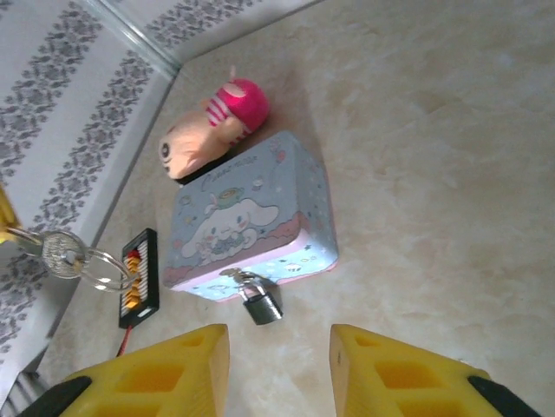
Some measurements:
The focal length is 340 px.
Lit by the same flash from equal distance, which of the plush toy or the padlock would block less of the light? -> the padlock
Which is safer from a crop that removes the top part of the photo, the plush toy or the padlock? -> the padlock
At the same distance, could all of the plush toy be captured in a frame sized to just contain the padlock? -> no
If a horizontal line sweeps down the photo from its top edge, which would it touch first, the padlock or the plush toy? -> the plush toy
